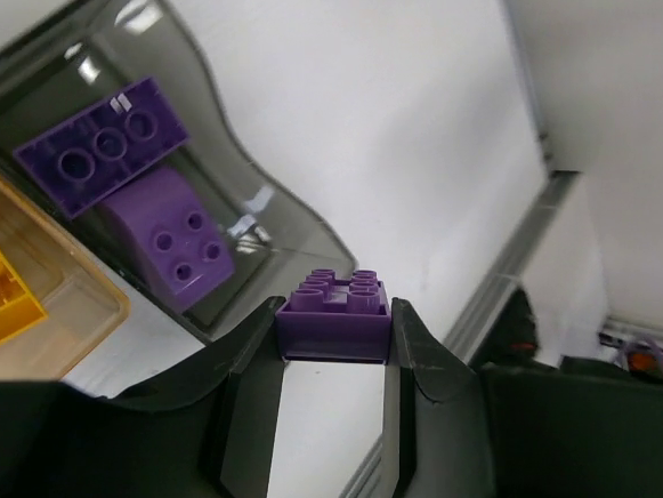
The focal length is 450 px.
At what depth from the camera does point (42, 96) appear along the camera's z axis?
19.2cm

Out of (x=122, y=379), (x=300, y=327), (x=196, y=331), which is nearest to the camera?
(x=300, y=327)

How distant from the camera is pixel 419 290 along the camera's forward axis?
38.2cm

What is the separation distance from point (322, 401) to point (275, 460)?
5.1 cm

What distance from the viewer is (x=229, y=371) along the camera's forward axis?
0.085m

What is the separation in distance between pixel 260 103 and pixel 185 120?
48 millimetres

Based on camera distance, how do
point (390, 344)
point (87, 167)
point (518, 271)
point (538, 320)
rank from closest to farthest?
1. point (390, 344)
2. point (87, 167)
3. point (518, 271)
4. point (538, 320)

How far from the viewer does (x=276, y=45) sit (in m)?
0.264

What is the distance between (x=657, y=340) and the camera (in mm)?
649

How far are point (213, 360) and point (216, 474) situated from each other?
0.088ft

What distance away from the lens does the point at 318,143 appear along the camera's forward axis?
29.3 cm

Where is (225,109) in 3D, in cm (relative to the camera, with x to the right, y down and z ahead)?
(-5.8, -7.6, 24.7)

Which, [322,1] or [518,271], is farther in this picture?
[518,271]

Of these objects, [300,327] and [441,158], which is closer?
[300,327]

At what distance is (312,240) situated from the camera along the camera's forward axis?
0.977 ft

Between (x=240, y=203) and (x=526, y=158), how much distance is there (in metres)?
0.351

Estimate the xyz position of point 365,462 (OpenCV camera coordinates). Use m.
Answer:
(0.028, 0.175, 0.362)

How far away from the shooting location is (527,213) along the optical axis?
502 millimetres

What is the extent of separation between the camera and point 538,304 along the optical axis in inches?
20.55

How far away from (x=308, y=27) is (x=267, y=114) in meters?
0.063

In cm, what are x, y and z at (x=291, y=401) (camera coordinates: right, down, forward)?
(-2.7, 10.4, 30.3)

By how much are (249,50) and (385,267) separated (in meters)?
0.181

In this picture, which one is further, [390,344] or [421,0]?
[421,0]
